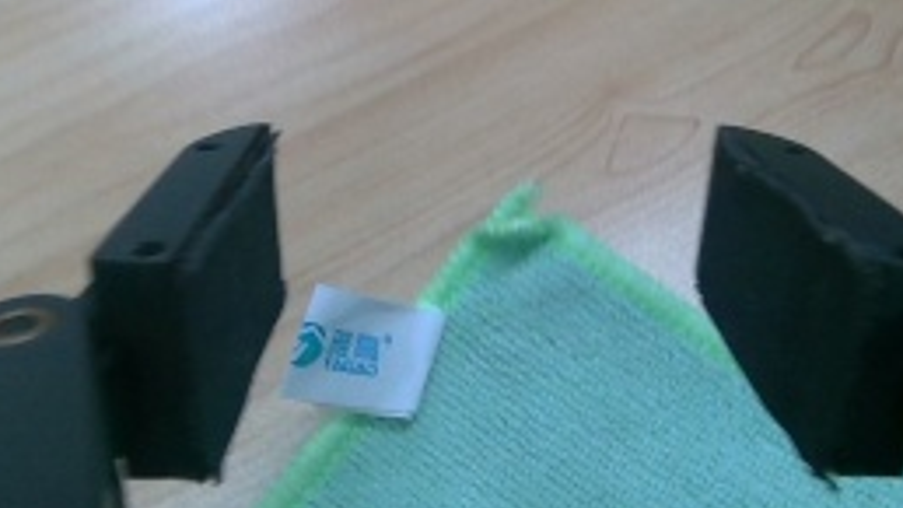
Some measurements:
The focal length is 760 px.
Q: Determine whether the white tag is narrower than 0.04 m.
A: yep
Q: Estimate the distance from the camera to the green cloth. (Unit: m)
A: Its depth is about 0.149 m.
